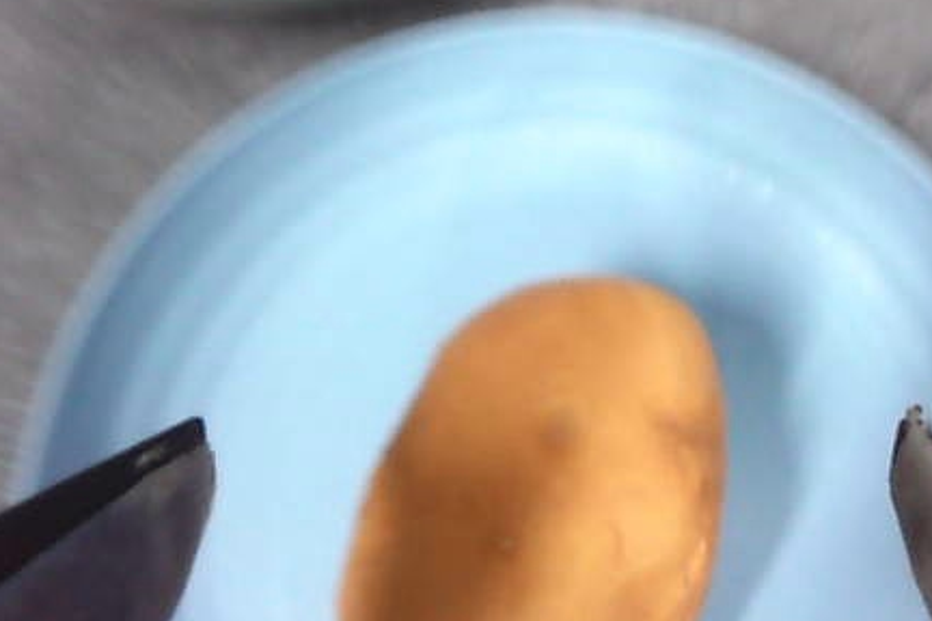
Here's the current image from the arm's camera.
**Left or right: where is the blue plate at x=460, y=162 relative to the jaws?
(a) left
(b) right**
(a)

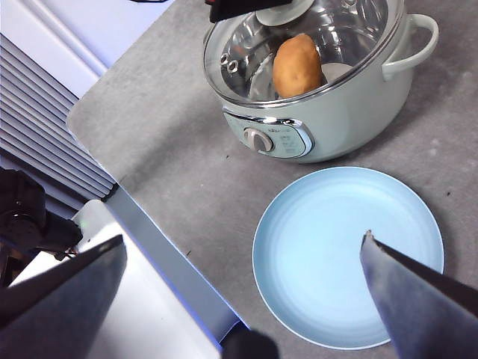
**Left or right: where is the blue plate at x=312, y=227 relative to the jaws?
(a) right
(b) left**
(a)

